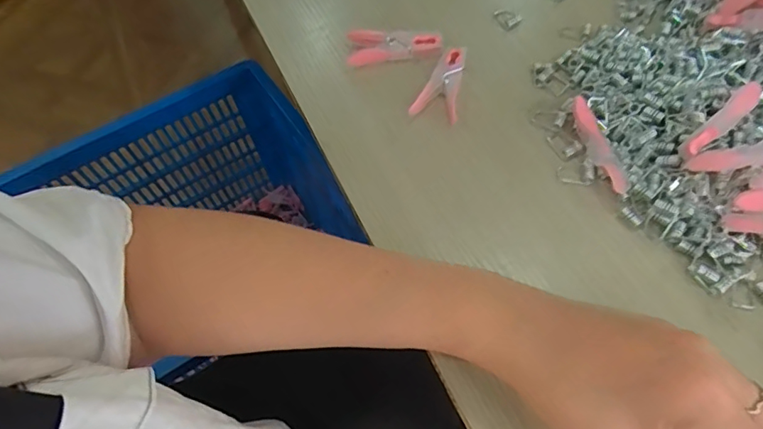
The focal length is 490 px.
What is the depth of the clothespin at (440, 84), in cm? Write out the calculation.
Opposite edges: (465, 49), (450, 124)
Physical span: about 5.9 cm
Apparent span = sqrt((465 - 450)^2 + (124 - 49)^2) = 76 px
Depth = focal length * physical span / apparent span = 490 * 5.9 / 76 = 38.0 cm
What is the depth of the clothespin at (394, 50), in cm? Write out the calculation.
Opposite edges: (347, 37), (442, 37)
Physical span: about 7.7 cm
Apparent span = 442 - 347 = 95 px
Depth = focal length * physical span / apparent span = 490 * 7.7 / 95 = 39.7 cm
